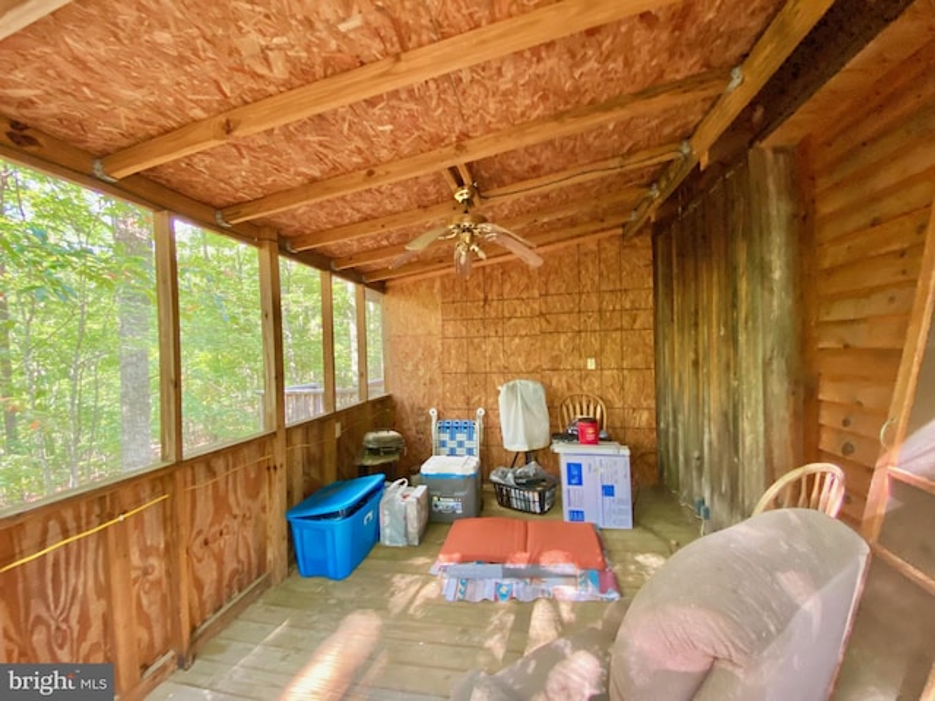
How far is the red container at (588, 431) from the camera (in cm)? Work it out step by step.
Edges: (588, 417), (588, 444)
Physical size ~ 26.2 cm
Size in the image = 444 - 417 = 27 px
Focal length ~ 370 px
Distance from the camera = focal length * physical size / size in the image = 370 * 26.2 / 27 = 359.0 cm
